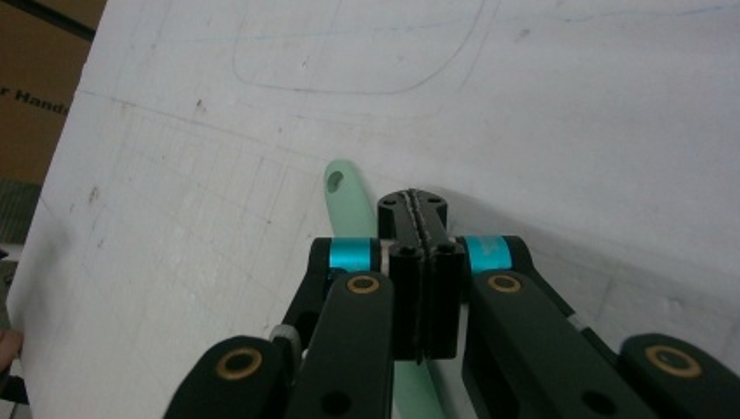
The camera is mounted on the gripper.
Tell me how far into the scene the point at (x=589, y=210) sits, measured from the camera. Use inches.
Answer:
3.3 in.
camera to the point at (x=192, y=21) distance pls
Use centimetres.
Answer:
24.8 cm.
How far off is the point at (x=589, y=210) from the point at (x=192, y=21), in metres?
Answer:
0.264 m.
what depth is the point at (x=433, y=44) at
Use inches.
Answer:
4.7 in.
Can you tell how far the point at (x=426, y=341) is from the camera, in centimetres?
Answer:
7.2 cm.
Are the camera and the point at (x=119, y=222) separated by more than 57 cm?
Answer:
Nope.
